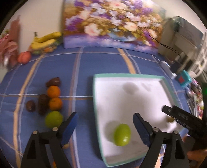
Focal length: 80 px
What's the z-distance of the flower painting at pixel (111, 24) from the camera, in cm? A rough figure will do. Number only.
30
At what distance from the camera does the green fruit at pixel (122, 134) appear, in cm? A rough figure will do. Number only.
14
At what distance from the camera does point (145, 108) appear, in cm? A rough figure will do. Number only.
21
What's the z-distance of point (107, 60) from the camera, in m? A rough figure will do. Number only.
0.31
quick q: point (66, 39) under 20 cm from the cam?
No.
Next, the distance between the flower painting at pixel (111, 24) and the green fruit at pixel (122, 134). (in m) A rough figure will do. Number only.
0.45
